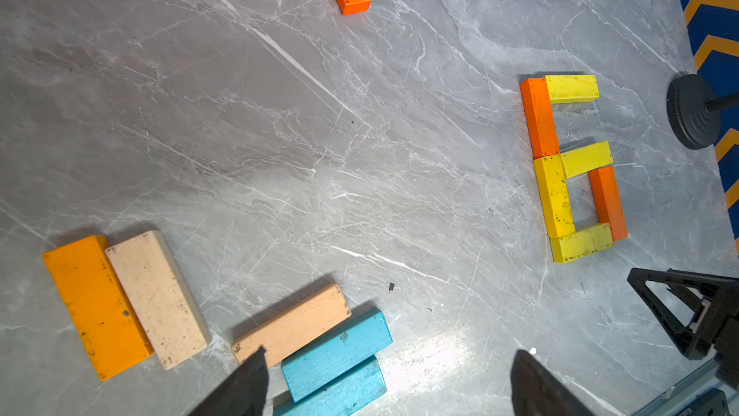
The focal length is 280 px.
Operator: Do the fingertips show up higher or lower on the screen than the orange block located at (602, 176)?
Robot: Lower.
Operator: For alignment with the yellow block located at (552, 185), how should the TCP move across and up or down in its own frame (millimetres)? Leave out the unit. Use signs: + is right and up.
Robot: (190, -39)
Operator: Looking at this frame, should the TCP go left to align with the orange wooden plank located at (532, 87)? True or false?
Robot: False.
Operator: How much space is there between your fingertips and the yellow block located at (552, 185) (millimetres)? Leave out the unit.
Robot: 312
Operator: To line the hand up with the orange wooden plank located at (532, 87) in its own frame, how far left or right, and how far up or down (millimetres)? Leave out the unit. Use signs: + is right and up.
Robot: (169, 57)
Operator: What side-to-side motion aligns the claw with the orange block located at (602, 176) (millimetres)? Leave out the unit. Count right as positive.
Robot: 273
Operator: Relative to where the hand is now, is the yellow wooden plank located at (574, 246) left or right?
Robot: right
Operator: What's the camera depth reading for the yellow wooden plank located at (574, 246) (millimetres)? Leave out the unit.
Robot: 334
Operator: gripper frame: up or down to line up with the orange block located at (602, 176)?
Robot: down
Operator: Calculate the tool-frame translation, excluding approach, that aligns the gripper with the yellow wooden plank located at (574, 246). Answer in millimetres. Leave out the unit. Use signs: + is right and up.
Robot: (218, -101)
